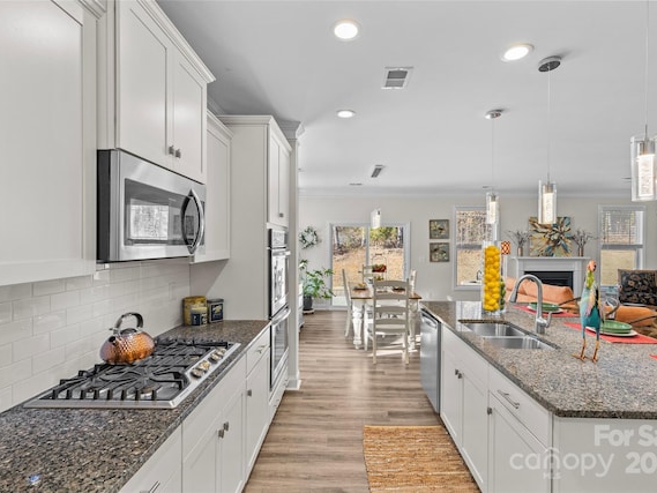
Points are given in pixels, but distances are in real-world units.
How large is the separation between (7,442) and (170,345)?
3.26 ft

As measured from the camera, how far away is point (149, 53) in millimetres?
1552

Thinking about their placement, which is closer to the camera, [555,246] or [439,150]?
[439,150]

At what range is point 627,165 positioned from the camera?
5202 mm

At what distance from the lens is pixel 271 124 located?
291cm

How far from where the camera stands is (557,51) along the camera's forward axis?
7.03ft

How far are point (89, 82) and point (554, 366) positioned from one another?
7.22ft

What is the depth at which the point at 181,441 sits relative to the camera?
52.1 inches

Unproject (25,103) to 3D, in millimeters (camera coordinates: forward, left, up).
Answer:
(1043, 820, 389)

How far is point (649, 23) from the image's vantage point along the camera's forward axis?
185cm

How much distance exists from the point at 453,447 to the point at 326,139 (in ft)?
10.4

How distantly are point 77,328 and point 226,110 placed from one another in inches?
87.2

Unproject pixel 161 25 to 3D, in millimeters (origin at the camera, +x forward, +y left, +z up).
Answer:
(1617, 713, 944)

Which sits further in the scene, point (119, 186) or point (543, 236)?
point (543, 236)

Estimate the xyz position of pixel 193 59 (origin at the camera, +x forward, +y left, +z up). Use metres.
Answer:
(1.94, 0.69, 0.96)

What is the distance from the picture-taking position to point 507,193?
311 inches

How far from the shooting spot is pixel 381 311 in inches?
174

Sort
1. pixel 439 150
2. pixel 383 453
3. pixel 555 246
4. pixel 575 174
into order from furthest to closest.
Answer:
pixel 555 246 > pixel 575 174 > pixel 439 150 > pixel 383 453

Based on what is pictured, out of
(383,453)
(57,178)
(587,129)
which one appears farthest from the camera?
(587,129)

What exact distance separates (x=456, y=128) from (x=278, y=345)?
2700mm

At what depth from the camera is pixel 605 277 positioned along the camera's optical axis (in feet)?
26.0

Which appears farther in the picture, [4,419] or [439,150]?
[439,150]

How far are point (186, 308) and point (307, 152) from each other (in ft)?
8.89
